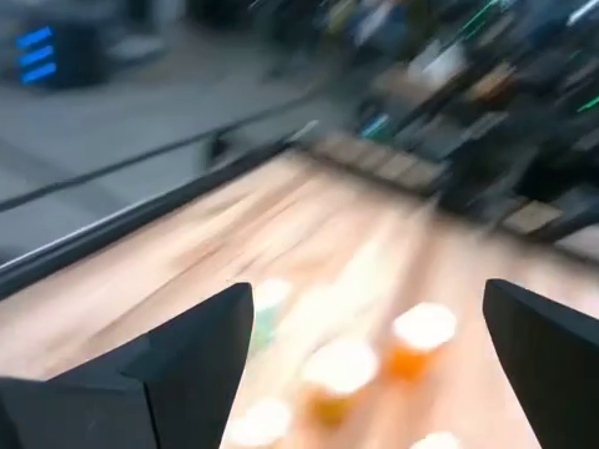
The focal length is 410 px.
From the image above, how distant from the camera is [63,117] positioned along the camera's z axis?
2472 millimetres

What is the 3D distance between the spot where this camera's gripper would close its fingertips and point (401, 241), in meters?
0.546

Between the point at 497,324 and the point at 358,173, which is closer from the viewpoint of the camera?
the point at 497,324

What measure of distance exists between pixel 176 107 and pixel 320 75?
1.557 metres

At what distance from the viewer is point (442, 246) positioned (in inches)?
25.36

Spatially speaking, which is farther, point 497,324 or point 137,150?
point 137,150

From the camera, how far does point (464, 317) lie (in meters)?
0.502

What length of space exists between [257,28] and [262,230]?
4102 mm

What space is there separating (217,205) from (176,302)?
21.3 cm

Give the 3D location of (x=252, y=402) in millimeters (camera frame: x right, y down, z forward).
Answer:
(-40, 156, 355)

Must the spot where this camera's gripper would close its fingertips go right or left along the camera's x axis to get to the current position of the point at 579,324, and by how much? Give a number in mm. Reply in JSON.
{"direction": "right", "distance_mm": 34}

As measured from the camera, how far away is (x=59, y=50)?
2.656m

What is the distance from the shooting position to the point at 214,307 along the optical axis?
0.090 m

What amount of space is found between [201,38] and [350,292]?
453.8 centimetres

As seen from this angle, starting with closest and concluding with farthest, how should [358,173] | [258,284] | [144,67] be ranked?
[258,284] < [358,173] < [144,67]

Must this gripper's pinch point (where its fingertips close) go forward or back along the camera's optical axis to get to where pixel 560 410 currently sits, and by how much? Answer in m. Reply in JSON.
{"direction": "back", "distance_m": 0.037}

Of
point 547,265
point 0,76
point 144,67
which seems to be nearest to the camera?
point 547,265

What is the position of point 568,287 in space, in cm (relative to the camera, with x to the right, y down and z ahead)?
(43.2, 10.1, 61.3)

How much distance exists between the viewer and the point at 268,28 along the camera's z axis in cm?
407.7

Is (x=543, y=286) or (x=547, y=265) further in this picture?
(x=547, y=265)

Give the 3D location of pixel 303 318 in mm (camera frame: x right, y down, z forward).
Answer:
(6, 106, 453)

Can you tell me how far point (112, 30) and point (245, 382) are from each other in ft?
10.740

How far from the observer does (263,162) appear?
2.568 feet

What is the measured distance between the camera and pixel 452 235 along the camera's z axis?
68.5 centimetres

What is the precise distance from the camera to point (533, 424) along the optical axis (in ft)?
0.265

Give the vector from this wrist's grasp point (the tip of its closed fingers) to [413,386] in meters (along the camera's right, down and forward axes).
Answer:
(0.097, 0.143, 0.290)

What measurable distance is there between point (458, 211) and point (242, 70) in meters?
3.698
